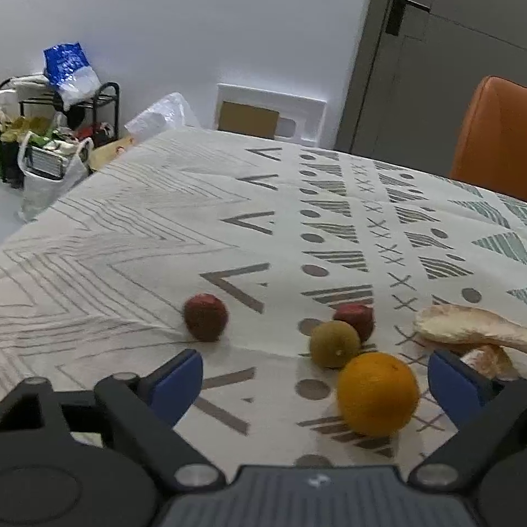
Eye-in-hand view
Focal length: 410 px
[request] Between the yellow fruit at (335, 341) and the orange at (377, 391), which one has the shorter length in reality?
[reply] yellow fruit
[request] Someone wants to drag the orange at (377, 391) to the red fruit at (206, 316). Do they drag it right or left in the picture?
[reply] left
[request] the move from the yellow fruit at (335, 341) to the orange at (377, 391) in camera left/right, up/down, forward/back? In inches, please. Positive means left and down and forward.
[reply] -0.7, 0.6, -1.5
